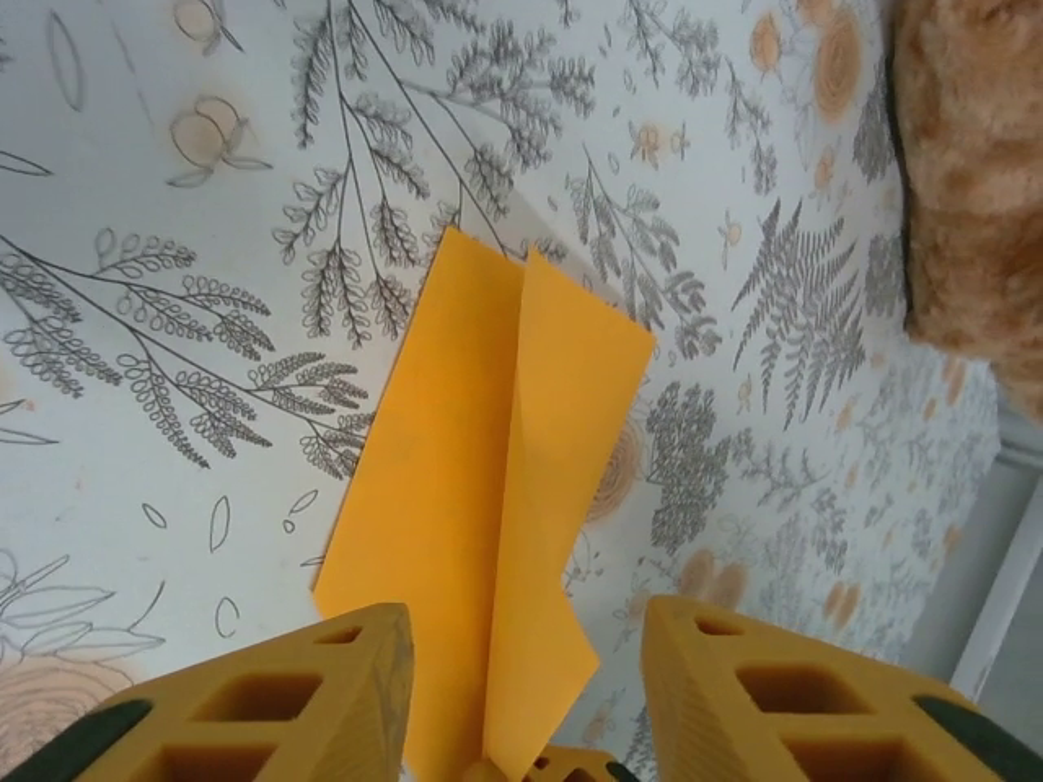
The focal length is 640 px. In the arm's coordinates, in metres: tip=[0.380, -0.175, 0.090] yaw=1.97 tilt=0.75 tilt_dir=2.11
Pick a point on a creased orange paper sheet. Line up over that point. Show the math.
Creased orange paper sheet: pixel (509, 395)
Spot straight below the gripper: (294, 459)
Gap right in the image ≈ 0.063 m
Gap up in the image ≈ 0.000 m
Image right, in the arm's axes = (cos(yaw), sin(yaw)) = (cos(1.97), sin(1.97)) = (-0.389, 0.921)
Image up, in the arm's axes = (-sin(yaw), cos(yaw)) = (-0.921, -0.389)
Move = gap right * image right + gap up * image up = 0.063 * (-0.389, 0.921) + 0.000 * (-0.921, -0.389) = (-0.025, 0.058) m
Target = tip + move = (0.380, -0.175) + (-0.025, 0.058) = (0.355, -0.117) m
Length of the move = sqrt((-0.025)^2 + 0.058^2) = 0.063 m
Lined up already (within 0.02 m)? 0.063 >= 0.02, so no
